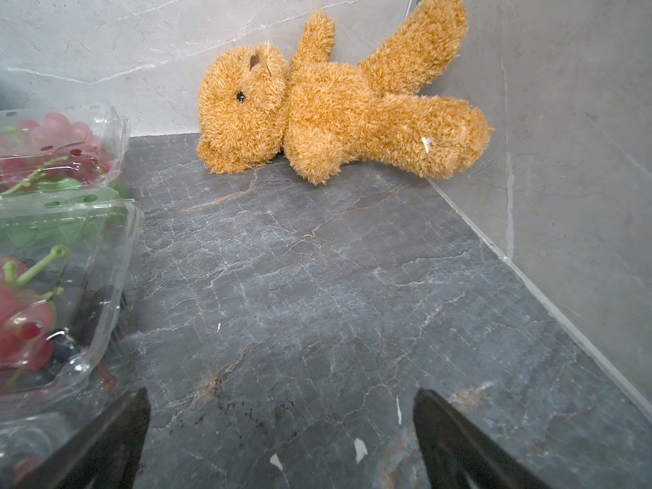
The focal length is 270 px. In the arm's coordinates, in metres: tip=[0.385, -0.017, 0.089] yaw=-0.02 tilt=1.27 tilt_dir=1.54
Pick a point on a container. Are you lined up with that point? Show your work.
Container: pixel (29, 150)
Where the gripper would land if it went straight down: (280, 456)
Offset right in the picture ≈ -0.199 m
Offset up in the picture ≈ 0.164 m
Picture right, in the arm's axes = (cos(yaw), sin(yaw)) = (cos(-0.02), sin(-0.02)) = (1.000, -0.020)
Picture up, in the arm's axes = (-sin(yaw), cos(yaw)) = (0.020, 1.000)
Move = offset right * picture right + offset up * picture up = -0.199 * (1.000, -0.020) + 0.164 * (0.020, 1.000) = (-0.196, 0.168) m
New position = tip + move = (0.385, -0.017) + (-0.196, 0.168) = (0.189, 0.151) m
Distance to move = sqrt((-0.196)^2 + 0.168^2) = 0.258 m
Lined up (within 0.02 m)? 0.258 >= 0.02, so no
